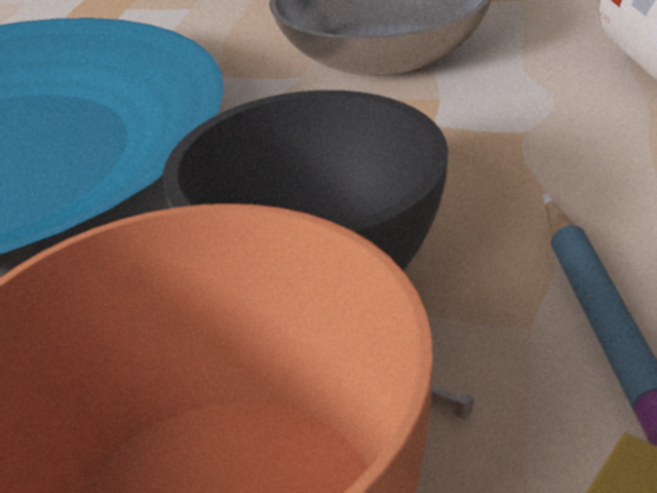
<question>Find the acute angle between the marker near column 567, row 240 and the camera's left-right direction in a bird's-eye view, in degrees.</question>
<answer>85</answer>
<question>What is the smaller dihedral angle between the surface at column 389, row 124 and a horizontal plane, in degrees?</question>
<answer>82</answer>
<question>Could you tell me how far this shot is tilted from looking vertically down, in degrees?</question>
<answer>53</answer>
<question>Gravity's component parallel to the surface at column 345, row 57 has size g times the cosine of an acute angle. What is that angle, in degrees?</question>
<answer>29</answer>
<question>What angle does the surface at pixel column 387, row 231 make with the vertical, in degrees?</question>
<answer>5</answer>
